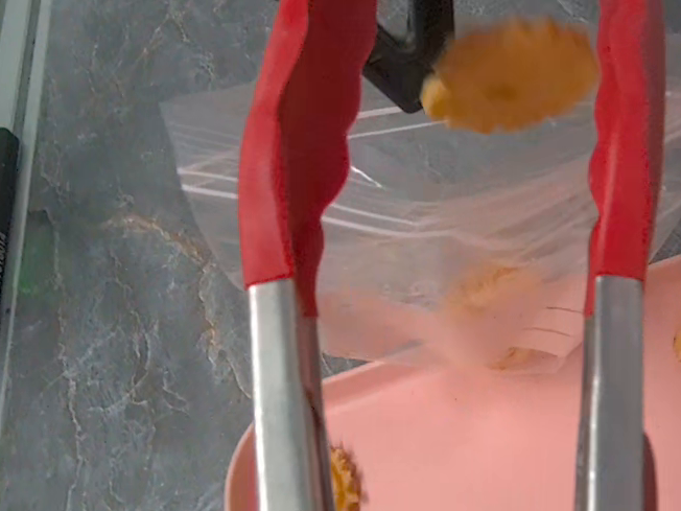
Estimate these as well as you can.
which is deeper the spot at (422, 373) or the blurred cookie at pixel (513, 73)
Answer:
When the spot at (422, 373) and the blurred cookie at pixel (513, 73) are compared by camera distance, the farther is the spot at (422, 373).
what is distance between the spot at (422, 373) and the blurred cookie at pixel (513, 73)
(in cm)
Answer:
Taking depth into account, the spot at (422, 373) and the blurred cookie at pixel (513, 73) are 14.3 centimeters apart.
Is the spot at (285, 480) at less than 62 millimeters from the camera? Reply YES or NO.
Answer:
NO
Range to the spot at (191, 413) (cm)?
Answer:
Relative to the camera, the spot at (191, 413) sits at a depth of 32.4 centimeters.
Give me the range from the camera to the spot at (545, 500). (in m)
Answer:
Measured from the camera, the spot at (545, 500) is 0.243 meters away.
